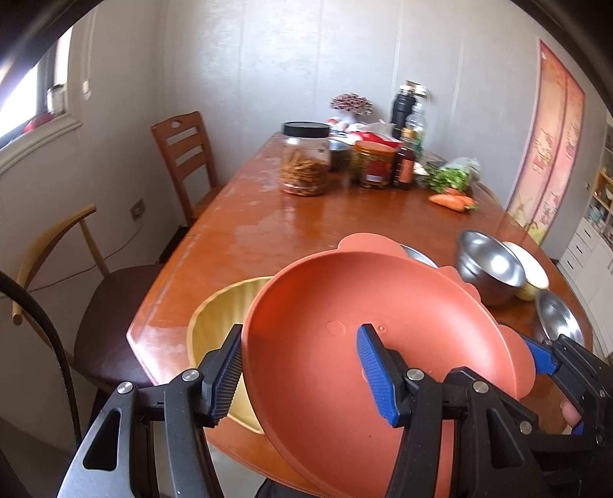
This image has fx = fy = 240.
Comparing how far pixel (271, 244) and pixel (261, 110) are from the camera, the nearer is pixel (271, 244).
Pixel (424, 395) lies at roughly six centimetres from the camera.
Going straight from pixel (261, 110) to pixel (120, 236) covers ninety-four centimetres.
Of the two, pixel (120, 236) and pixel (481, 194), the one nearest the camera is pixel (481, 194).
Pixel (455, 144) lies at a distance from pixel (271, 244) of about one hundred forty-one centimetres.
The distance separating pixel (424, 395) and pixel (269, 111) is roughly one hundred thirty centimetres.
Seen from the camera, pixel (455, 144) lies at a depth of one hundred six centimetres.
